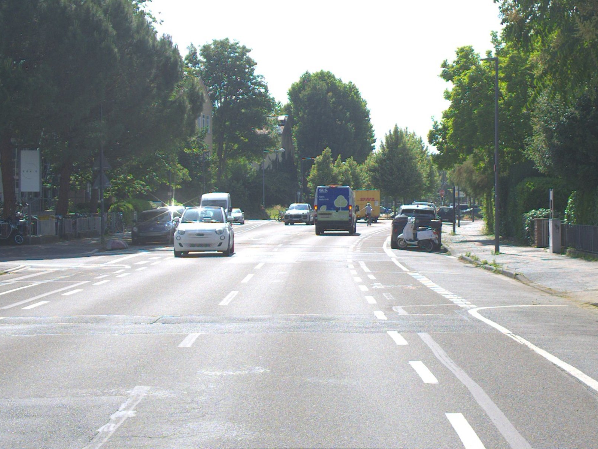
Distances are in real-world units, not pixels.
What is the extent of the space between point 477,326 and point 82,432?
28.0 feet

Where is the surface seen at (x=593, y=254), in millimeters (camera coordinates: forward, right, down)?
(35731, 8227, 832)

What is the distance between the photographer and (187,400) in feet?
31.8

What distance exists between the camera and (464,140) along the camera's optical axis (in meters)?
54.2

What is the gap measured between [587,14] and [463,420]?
11195 mm

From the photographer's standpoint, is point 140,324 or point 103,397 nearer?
point 103,397

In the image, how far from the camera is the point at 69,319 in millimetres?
16598

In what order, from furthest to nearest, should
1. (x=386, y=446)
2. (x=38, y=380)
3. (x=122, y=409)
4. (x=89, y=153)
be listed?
(x=89, y=153) > (x=38, y=380) > (x=122, y=409) > (x=386, y=446)

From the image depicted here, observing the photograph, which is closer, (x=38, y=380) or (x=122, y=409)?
(x=122, y=409)

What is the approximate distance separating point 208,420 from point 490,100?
45.2 meters

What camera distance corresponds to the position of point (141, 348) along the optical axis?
13124 mm

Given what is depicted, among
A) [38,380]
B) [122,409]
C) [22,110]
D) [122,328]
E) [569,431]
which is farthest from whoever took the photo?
[22,110]

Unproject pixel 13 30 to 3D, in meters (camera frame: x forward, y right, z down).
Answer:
(47.26, -10.51, -7.07)

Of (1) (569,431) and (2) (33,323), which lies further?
(2) (33,323)

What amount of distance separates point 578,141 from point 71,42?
21.0 m

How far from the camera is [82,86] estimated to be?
49.2 m

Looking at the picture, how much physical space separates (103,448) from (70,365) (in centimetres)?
412

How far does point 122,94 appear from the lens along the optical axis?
53296 mm

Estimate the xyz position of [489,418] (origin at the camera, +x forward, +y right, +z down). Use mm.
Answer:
(8971, 1337, 1347)

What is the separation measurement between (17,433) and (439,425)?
281 centimetres

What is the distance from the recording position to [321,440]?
8027 millimetres

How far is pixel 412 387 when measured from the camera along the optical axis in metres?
10.5

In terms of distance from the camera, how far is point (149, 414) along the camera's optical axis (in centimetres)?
914
